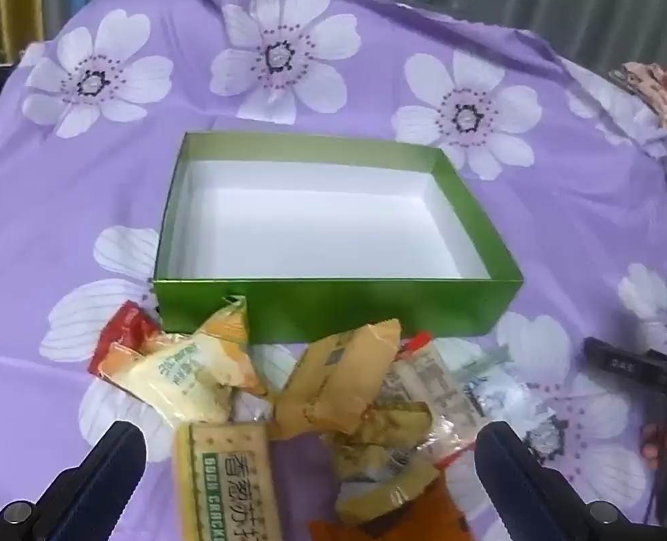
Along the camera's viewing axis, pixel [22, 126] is 40.4 centimeters out.
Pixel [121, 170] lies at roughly 40.8 centimeters from the camera.
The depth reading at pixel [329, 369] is 23.3 centimeters.
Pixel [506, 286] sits 29.4 centimeters from the camera.
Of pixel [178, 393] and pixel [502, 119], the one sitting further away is pixel [502, 119].
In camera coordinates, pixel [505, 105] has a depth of 57.5 centimeters.
